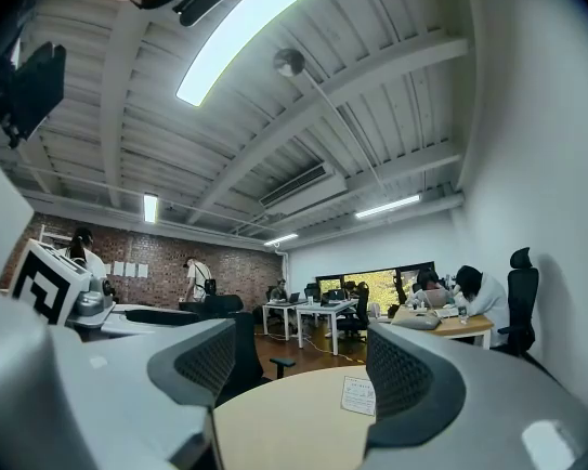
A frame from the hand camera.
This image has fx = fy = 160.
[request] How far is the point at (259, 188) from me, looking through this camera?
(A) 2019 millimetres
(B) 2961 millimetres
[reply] B
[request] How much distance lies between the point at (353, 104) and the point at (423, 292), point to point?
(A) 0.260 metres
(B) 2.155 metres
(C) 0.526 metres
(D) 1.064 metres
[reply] B
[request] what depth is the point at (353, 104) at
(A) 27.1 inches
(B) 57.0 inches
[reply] B
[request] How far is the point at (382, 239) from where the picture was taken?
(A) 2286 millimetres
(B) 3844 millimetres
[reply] B
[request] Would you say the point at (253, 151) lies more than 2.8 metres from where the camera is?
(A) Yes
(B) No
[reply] B
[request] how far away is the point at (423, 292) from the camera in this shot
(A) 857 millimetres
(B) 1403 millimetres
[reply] B
